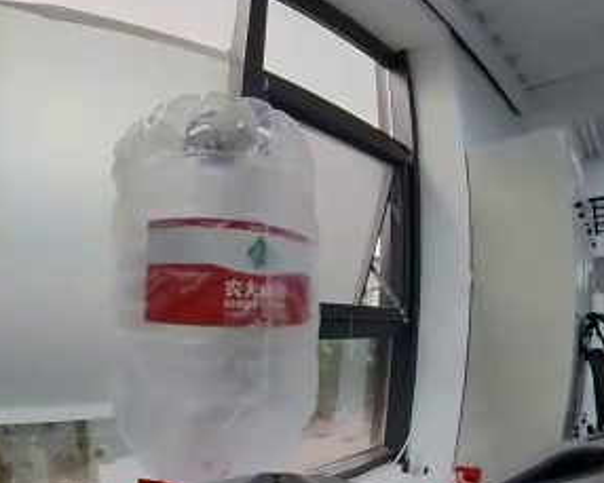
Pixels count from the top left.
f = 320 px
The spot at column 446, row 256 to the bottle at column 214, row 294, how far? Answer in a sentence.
The estimated distance from the bottle at column 214, row 294 to the spot at column 446, row 256 is 1.37 meters.
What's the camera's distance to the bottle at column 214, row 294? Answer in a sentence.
The camera sees the bottle at column 214, row 294 at a depth of 0.28 meters.
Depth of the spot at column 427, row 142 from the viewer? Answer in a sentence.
The distance from the camera to the spot at column 427, row 142 comes out to 1.63 meters.
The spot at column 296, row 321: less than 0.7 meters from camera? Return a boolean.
true
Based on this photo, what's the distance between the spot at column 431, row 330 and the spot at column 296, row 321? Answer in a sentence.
A string stretched from the spot at column 431, row 330 to the spot at column 296, row 321 would measure 1.27 meters.
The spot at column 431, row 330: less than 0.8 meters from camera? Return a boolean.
false
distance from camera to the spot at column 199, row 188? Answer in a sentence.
The estimated depth of the spot at column 199, row 188 from the camera is 0.30 meters.
